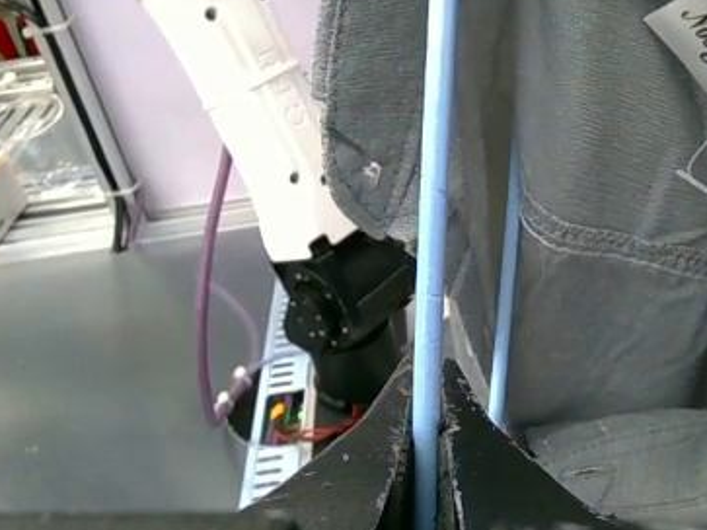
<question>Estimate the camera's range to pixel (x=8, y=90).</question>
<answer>About 1.187 meters</answer>
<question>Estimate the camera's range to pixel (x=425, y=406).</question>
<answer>About 0.115 meters</answer>
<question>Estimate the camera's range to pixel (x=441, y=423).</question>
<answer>About 0.108 meters</answer>
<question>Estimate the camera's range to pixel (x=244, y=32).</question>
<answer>About 0.432 meters</answer>
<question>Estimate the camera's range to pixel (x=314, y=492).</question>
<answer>About 0.085 meters</answer>
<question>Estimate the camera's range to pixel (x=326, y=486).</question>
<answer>About 0.087 meters</answer>
